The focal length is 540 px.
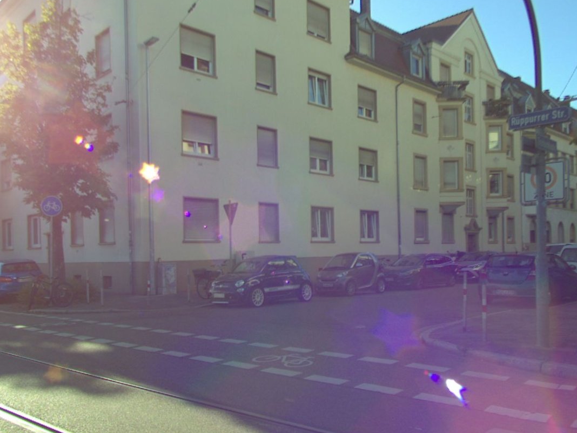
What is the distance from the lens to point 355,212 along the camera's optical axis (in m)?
27.9

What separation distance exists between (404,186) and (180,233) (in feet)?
52.4

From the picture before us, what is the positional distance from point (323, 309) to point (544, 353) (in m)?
7.73

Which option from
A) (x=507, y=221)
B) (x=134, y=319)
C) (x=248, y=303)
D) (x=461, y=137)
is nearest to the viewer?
(x=134, y=319)

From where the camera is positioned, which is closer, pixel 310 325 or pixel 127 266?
pixel 310 325

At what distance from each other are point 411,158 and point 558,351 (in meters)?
25.5

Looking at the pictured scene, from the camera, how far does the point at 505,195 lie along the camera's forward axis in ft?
130

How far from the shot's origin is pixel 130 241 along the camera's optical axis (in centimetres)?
1882

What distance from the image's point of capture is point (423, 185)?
109 feet

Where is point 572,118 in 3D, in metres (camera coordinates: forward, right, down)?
(7.80, 3.88, -1.29)

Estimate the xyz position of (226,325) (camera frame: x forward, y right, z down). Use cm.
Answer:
(1128, -134, 226)

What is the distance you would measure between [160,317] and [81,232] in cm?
1061

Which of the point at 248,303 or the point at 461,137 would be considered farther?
the point at 461,137

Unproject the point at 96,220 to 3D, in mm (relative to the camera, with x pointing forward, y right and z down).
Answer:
(20739, -7524, 162)

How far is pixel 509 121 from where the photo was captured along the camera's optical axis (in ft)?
26.3

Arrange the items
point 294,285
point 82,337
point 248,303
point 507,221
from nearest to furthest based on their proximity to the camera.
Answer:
point 82,337
point 248,303
point 294,285
point 507,221

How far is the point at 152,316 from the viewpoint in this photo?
13.4m

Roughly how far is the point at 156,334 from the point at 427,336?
4.95 m

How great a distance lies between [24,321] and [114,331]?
12.8ft

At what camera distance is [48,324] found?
12.3 meters

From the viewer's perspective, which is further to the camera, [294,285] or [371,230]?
[371,230]

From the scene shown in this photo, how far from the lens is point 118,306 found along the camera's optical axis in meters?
16.0

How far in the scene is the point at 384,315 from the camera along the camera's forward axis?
42.5ft
